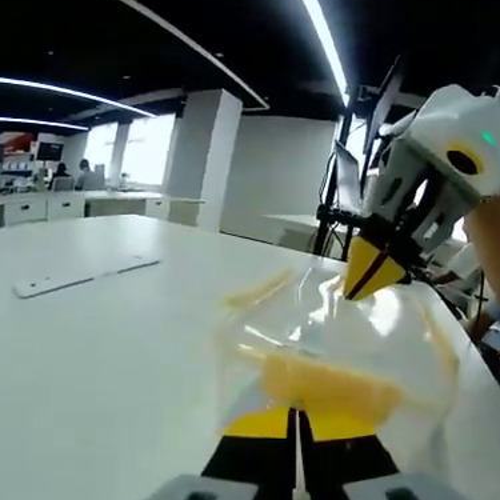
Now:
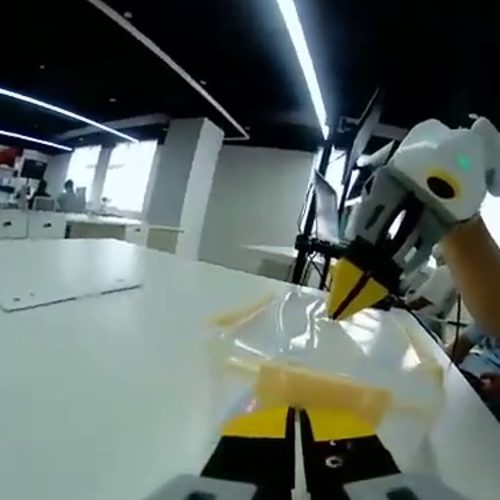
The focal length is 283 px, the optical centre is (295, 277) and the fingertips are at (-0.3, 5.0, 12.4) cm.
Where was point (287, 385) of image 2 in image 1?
[294, 377]
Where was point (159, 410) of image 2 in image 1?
[167, 398]
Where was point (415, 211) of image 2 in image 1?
[436, 184]
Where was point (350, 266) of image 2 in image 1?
[365, 244]
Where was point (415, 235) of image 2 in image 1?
[436, 211]
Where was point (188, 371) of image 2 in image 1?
[200, 354]
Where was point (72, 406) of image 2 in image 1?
[81, 394]
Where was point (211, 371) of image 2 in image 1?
[220, 358]
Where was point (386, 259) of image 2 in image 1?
[404, 237]
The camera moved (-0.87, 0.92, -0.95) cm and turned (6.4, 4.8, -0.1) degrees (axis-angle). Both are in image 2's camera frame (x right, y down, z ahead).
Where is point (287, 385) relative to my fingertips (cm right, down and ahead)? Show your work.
Match in image 1: (294, 377)
Lens distortion: small
With the camera's turn undone = (294, 377) rotated by (-6.4, -4.8, 0.1) degrees = (269, 415)
Parallax in y = 415 - 385 = 30 px
Pixels from centre = 415 - 277 = 138 px
Depth = (focal length · move down - pixels from centre · move ahead) / parallax = (283 · 0.92 - 138 · (-0.95)) / 30 = (260.36 - (-131.1)) / 30 = 391.46 / 30 = 13.0 cm
Right of the camera ≈ -0.4 cm
Down from the camera ≈ 5.2 cm
From the fingertips = (right, down, depth) - fingertips = (-0.4, 5.2, 13.0) - (-0.3, 5.0, 12.4) = (-0.1, 0.2, 0.6) cm
Would the fingertips close on that exact spot? maybe
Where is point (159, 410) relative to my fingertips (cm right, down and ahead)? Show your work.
Match in image 1: (167, 398)
Lens distortion: too large to triangulate
Estimated depth ≈ 17.9 cm
Right of the camera ≈ -10.3 cm
Down from the camera ≈ 10.0 cm
From the fingertips = (right, down, depth) - fingertips = (-10.3, 10.0, 17.9) - (-0.3, 5.0, 12.4) = (-10.0, 5.0, 5.5) cm
Would the fingertips close on that exact spot? no
